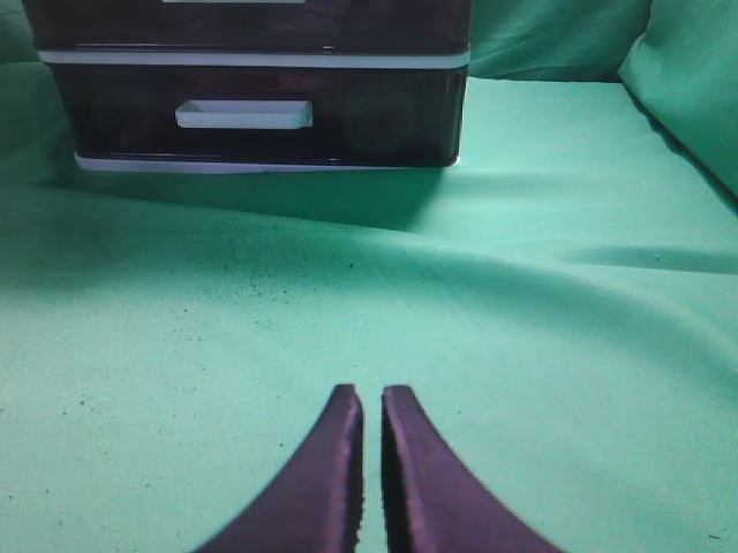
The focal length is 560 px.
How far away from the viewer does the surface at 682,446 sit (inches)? 9.3 inches
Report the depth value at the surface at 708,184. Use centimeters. 41.4 centimeters
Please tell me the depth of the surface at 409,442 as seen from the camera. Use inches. 3.5 inches
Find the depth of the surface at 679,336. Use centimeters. 28.5 centimeters
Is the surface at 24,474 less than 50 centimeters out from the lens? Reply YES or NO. YES
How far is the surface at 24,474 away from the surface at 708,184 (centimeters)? 45.0 centimeters
